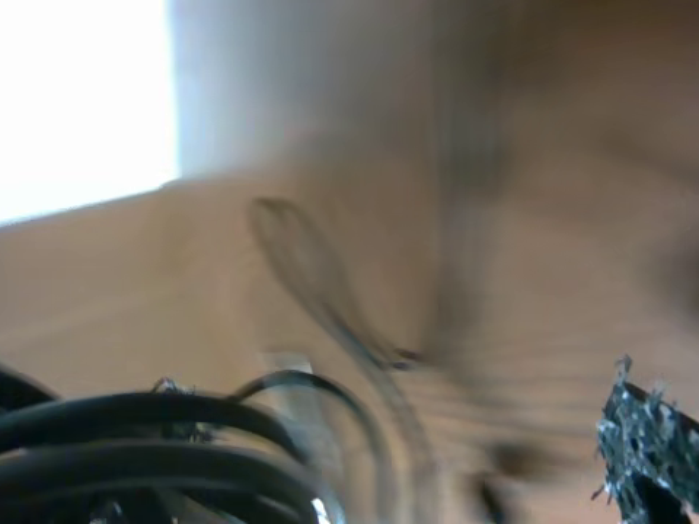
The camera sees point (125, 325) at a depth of 94.0 cm.
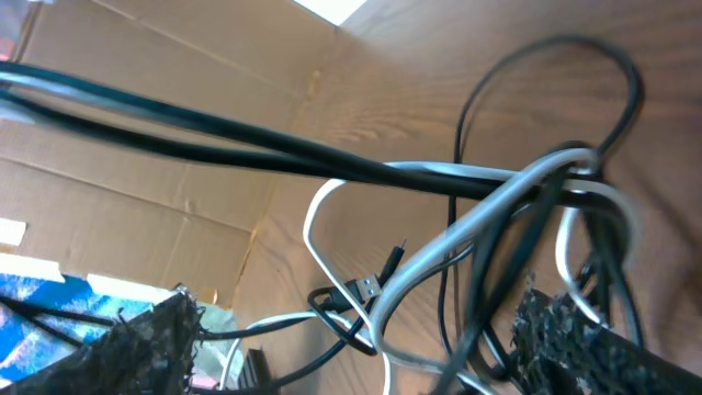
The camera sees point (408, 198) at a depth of 37.2 cm.
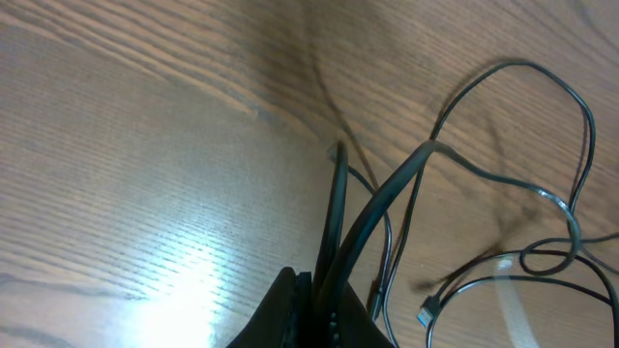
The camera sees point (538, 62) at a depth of 33.1 cm.
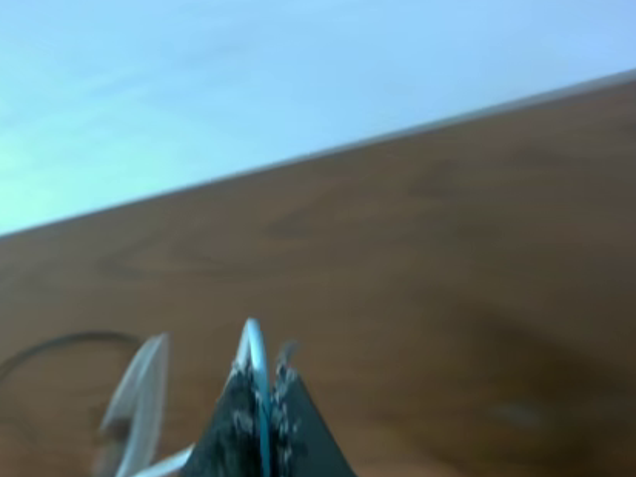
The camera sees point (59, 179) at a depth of 57.1 cm.
